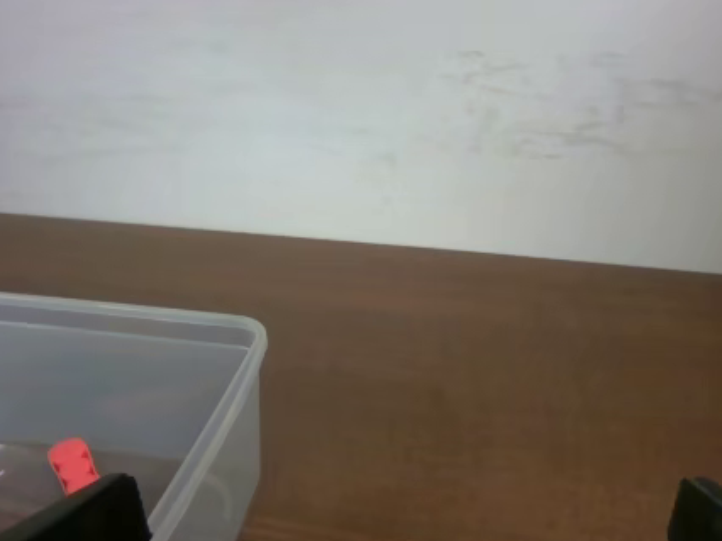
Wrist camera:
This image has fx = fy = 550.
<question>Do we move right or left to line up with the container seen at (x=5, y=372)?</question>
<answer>left</answer>
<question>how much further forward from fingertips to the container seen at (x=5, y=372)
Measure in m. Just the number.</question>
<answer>0.193</answer>
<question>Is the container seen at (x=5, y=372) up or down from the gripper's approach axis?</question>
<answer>down</answer>
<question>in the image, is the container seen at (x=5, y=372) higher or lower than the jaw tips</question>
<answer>higher</answer>
